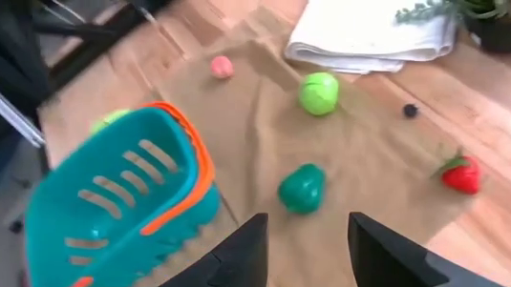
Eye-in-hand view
Which is farther from the fingertips of the gripper in this image, the small red ball at pixel (223, 70) or the green ball at pixel (318, 96)? the small red ball
Hey, quick one: is the potted succulent at pixel (509, 24) or the strawberry at pixel (460, 171) farther from the gripper's fingertips? the potted succulent
